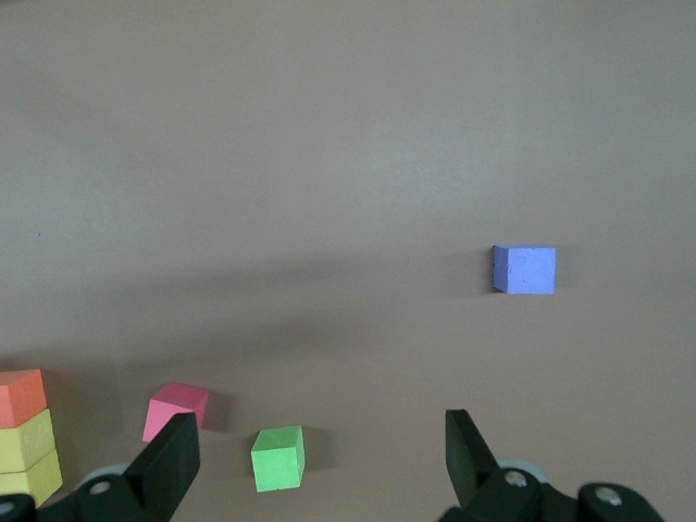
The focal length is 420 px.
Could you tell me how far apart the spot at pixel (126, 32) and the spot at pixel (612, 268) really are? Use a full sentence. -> A string stretched from the spot at pixel (126, 32) to the spot at pixel (612, 268) would measure 0.732 m.
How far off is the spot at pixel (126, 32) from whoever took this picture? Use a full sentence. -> The depth at the spot at pixel (126, 32) is 0.554 m.
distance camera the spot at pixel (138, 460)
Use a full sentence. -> From where the picture was taken, the spot at pixel (138, 460) is about 0.116 m away.
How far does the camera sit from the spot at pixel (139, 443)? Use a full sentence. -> The spot at pixel (139, 443) lies at roughly 0.622 m from the camera.
